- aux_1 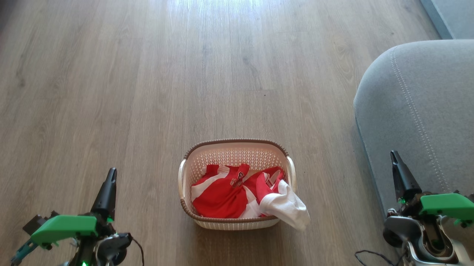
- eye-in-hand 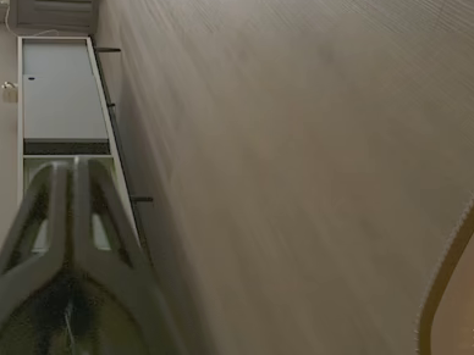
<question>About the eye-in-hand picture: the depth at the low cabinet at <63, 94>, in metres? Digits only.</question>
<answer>2.31</answer>
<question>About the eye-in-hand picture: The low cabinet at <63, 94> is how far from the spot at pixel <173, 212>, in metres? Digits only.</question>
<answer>0.66</answer>
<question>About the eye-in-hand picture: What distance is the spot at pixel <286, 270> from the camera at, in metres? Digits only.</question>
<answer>1.28</answer>
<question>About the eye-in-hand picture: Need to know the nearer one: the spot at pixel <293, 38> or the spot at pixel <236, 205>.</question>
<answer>spot at pixel <293, 38></answer>
